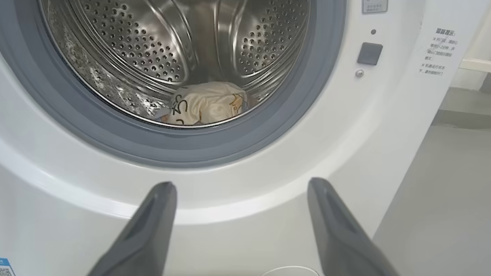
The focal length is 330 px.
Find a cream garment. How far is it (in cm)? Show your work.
Position in the image: (207, 102)
Endpoints: (170, 105), (246, 100)
Size in the image = sqrt((246 - 170)^2 + (105 - 100)^2) = 76 px
Real size ≈ 12.2 cm
Distance = focal length * real size / size in the image = 330 * 12.2 / 76 = 53.0 cm
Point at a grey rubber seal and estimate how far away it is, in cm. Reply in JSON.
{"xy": [144, 143], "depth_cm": 37.4}
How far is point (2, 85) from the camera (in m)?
0.309
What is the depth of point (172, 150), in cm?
37.9
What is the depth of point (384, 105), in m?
0.349
